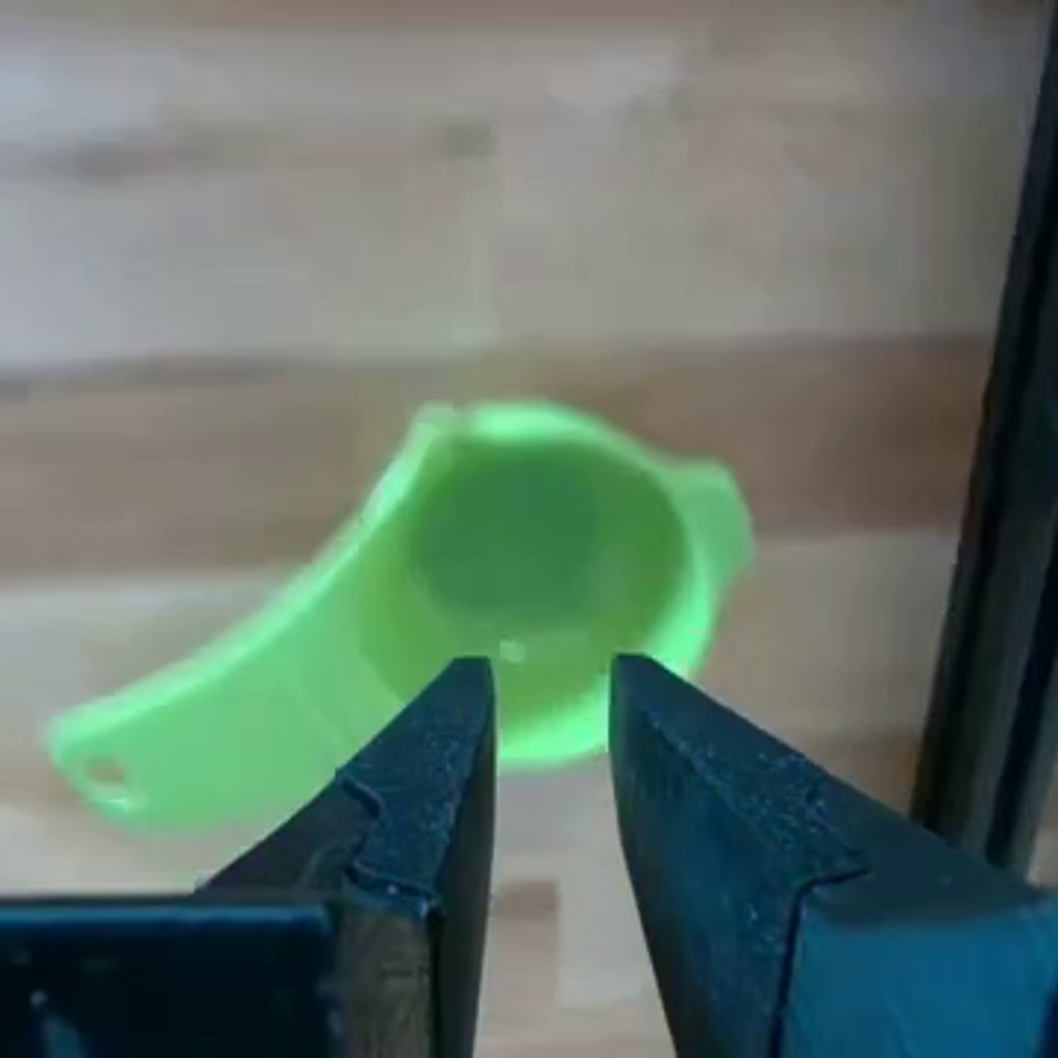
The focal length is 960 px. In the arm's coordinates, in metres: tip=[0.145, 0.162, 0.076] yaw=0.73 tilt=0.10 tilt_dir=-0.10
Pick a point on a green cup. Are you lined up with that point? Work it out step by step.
Green cup: pixel (542, 553)
Where the gripper would land: (503, 475)
Offset right in the image ≈ 0.009 m
Offset up in the image ≈ -0.017 m
Image right, in the arm's axes = (cos(yaw), sin(yaw)) = (cos(0.73), sin(0.73)) = (0.745, 0.667)
Image up, in the arm's axes = (-sin(yaw), cos(yaw)) = (-0.667, 0.745)
Move = offset right * image right + offset up * image up = 0.009 * (0.745, 0.667) + (-0.017) * (-0.667, 0.745) = (0.018, -0.007) m
Target = tip + move = (0.145, 0.162) + (0.018, -0.007) = (0.163, 0.155) m
Length of the move = sqrt(0.018^2 + (-0.007)^2) = 0.019 m
Lined up (within 0.02 m)? 0.019 < 0.02, so yes
